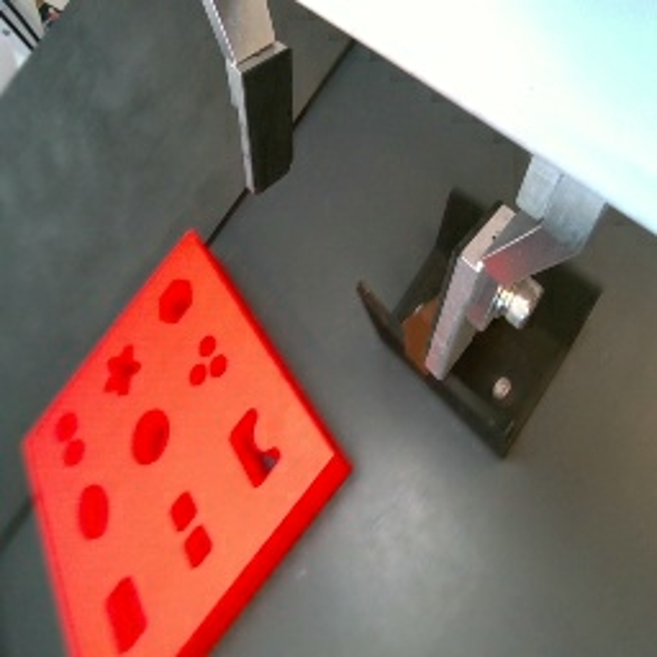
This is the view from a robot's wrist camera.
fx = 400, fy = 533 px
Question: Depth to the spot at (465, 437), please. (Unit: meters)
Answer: Around 0.301 meters.

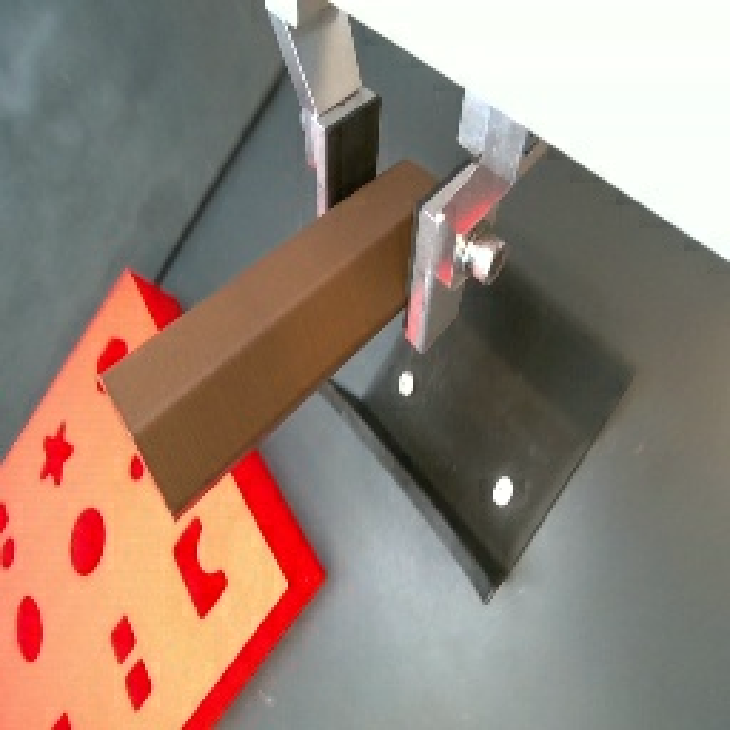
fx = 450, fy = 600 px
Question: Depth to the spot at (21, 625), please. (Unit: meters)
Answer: Around 0.328 meters.

